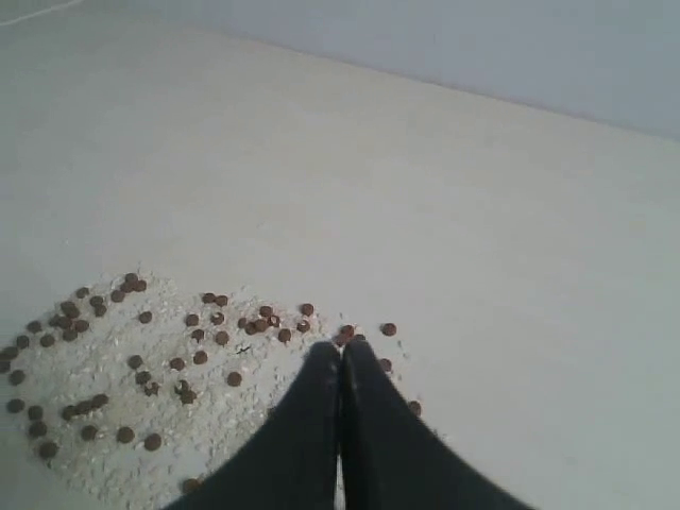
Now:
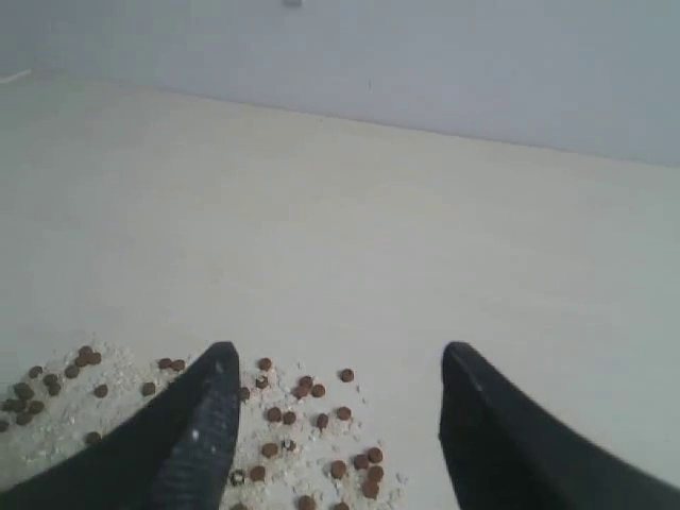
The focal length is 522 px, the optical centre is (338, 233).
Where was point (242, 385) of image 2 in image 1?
[284, 326]
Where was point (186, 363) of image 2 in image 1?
[229, 301]
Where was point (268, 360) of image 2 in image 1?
[310, 306]
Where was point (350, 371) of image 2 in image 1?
[392, 325]
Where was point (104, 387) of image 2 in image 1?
[148, 314]
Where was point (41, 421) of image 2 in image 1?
[86, 339]
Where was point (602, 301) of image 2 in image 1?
[660, 284]
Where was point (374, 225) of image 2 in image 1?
[424, 185]
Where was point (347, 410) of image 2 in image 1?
[388, 363]
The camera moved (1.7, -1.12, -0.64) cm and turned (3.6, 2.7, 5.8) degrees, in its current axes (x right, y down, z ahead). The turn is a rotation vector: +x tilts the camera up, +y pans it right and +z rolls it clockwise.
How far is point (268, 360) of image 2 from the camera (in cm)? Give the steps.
Match in image 1: (310, 306)
Lens distortion: small
Without the rotation = (310, 306) rotated by (-3.6, -2.7, -5.8) degrees = (294, 344)
Parallax in x = 294 - 268 = 26 px
Pixels from centre = 294 - 338 = -44 px
Depth = (focal length * move right - pixels from centre * move ahead) / parallax = (522 * 1.7 - (-44) * (-0.64)) / 26 = (887.4 - 28.16) / 26 = 859.24 / 26 = 33.0 cm
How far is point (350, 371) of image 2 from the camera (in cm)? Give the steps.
Match in image 1: (392, 325)
Lens distortion: small
Without the rotation = (392, 325) rotated by (-3.6, -2.7, -5.8) degrees = (379, 354)
Parallax in x = 379 - 350 = 29 px
Pixels from centre = 379 - 338 = 41 px
Depth = (focal length * move right - pixels from centre * move ahead) / parallax = (522 * 1.7 - 41 * (-0.64)) / 29 = (887.4 - (-26.24)) / 29 = 913.64 / 29 = 31.5 cm
